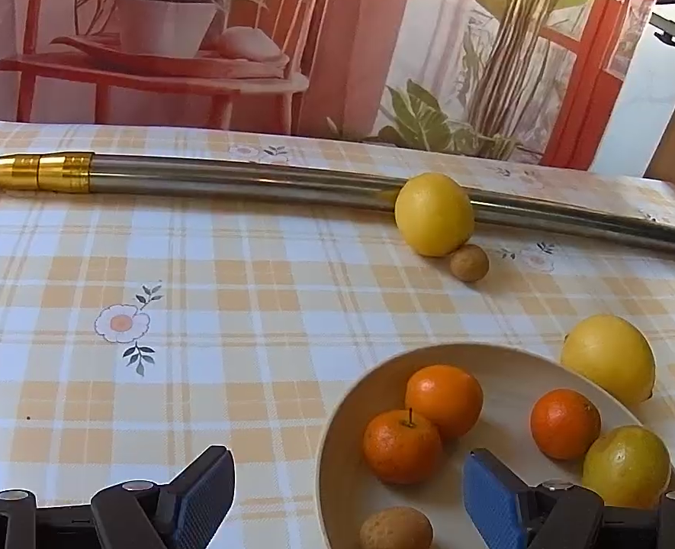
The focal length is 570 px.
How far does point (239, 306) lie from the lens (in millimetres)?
333

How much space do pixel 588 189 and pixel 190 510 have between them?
62.5cm

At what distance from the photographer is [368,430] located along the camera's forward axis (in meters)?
0.25

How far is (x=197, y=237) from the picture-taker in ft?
1.24

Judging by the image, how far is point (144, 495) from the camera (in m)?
0.10

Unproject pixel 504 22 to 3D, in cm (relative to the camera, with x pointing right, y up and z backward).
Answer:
(24.3, 37.7, -76.5)

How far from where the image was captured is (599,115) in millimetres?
860

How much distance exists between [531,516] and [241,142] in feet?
1.53

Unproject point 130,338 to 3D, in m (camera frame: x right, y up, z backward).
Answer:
(-0.113, -0.033, -0.295)

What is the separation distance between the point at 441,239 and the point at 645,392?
0.17 m

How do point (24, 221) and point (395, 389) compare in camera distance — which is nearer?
point (395, 389)

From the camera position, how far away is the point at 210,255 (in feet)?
1.21

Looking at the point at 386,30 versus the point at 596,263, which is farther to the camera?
the point at 386,30

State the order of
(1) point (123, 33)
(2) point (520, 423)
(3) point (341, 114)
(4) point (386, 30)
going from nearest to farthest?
(2) point (520, 423) < (1) point (123, 33) < (4) point (386, 30) < (3) point (341, 114)

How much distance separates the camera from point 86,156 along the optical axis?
386mm

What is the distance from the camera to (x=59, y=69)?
2.396 ft

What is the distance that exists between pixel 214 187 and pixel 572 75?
66.4cm

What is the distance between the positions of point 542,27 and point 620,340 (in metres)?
0.64

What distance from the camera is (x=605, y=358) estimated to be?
301 millimetres

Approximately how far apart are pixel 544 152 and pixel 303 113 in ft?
1.30

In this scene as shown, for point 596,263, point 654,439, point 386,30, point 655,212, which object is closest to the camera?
point 654,439

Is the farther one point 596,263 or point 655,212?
point 655,212

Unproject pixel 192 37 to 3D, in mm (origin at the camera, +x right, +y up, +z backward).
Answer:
(-201, 334, -735)
